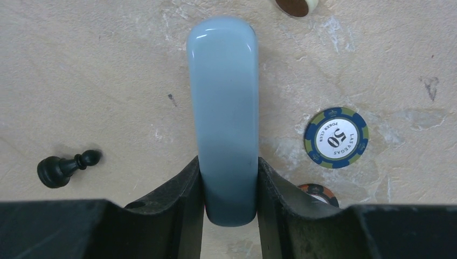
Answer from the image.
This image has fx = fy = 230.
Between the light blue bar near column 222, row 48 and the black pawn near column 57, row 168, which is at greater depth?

The black pawn

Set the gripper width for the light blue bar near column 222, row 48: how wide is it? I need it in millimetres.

27 millimetres

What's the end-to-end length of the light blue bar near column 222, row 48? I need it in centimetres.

9.8 centimetres

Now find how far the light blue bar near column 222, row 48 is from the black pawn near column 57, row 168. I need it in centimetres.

13.3 centimetres

